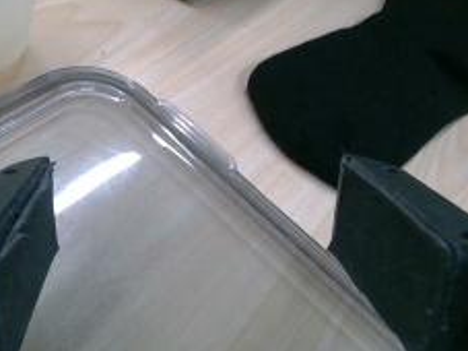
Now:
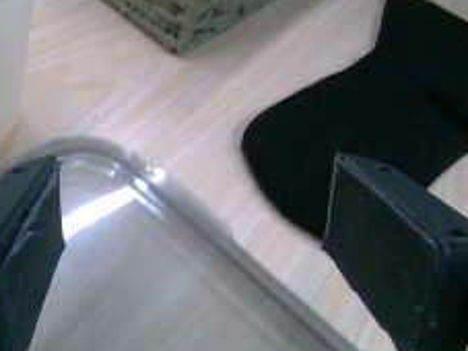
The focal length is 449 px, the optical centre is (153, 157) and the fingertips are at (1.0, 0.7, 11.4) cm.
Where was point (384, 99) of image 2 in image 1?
[390, 56]
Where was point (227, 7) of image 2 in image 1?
out of view
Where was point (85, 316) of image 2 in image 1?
[89, 232]
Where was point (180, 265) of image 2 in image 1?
[184, 192]
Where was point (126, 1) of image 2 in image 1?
out of view
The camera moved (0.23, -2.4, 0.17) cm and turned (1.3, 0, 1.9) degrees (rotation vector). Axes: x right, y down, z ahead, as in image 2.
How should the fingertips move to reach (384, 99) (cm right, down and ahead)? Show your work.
Match in image 1: (390, 56)
Lens distortion: small
With the camera's turn undone = (390, 56) rotated by (-1.3, 0, -1.9) degrees = (386, 59)
Parallax in y = 59 - 99 = -40 px
Pixels from centre = 59 - 157 = -98 px
Depth = (focal length * move down - pixels from centre * move ahead) / parallax = (449 * (-2.4) - (-98) * 0.17) / (-40) = (-1077.6 - (-16.66)) / (-40) = -1060.94 / (-40) = 26.5 cm
Right of the camera: about 13.8 cm
Down from the camera: about -3.4 cm
Offset = (right, down, depth) - fingertips = (13.8, -3.4, 26.5) - (1.0, 0.7, 11.4) = (12.8, -4.1, 15.1) cm
If I closed now, would that point be between the fingertips? no
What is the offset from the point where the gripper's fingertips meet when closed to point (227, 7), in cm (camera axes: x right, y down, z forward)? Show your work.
Match in image 1: out of view, so can't triangulate
Depth by eye: about 24.5 cm
Right of the camera = (x - centre x) * depth / focal length = (227 - 153) * 24.5 / 449 = 4.0 cm
Down from the camera = (y - centre y) * depth / focal length = (7 - 157) * 24.5 / 449 = -8.2 cm
Offset = (right, down, depth) - fingertips = (4.0, -8.2, 24.5) - (1.0, 0.7, 11.4) = (3.0, -8.9, 13.1) cm
If I closed now, would that point be between the fingertips? no
